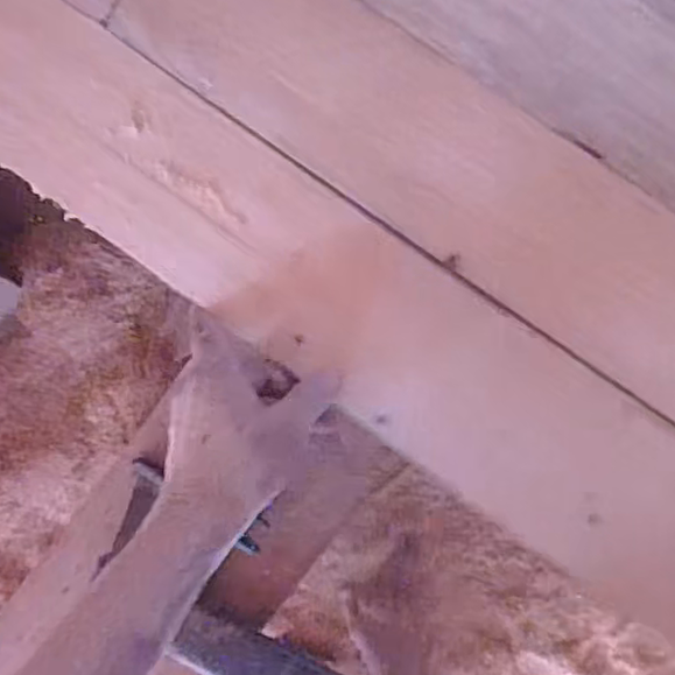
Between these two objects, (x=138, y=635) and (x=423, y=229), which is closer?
(x=138, y=635)

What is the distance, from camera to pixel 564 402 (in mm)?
485

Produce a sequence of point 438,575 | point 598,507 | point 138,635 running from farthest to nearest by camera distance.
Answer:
point 438,575
point 598,507
point 138,635

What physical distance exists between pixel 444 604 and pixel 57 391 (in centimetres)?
67.9

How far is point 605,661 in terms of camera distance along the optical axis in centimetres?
117.5

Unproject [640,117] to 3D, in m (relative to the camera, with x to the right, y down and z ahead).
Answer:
(0.189, -0.137, 0.482)

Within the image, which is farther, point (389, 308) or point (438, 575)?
point (438, 575)

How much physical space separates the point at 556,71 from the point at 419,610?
912mm

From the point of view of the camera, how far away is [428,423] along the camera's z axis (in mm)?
490

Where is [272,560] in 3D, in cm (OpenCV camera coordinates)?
(-4.2, 14.6, 49.1)

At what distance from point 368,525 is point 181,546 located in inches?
33.65

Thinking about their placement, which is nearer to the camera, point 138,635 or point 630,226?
point 138,635

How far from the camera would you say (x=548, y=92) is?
1.615 ft

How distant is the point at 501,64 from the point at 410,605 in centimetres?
90.8

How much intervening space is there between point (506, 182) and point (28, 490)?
92.7cm

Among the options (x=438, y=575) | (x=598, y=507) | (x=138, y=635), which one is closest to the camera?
(x=138, y=635)

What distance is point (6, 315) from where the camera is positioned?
1183 mm

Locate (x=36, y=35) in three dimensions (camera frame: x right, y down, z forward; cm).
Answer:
(-18.9, -18.9, 50.2)

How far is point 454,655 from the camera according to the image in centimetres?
116.9

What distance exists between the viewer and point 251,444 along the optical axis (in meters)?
0.399

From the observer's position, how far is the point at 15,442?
114.3 centimetres

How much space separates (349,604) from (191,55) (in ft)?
3.038

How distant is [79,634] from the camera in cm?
33.4
